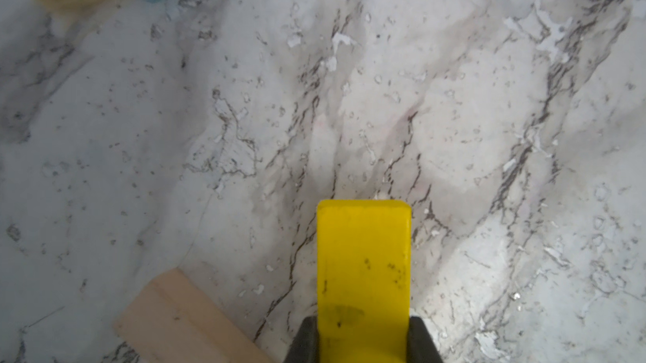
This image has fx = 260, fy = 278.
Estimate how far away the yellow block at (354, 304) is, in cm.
7.7
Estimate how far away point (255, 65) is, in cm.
11.5
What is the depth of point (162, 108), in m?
0.116
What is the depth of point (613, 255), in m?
0.116
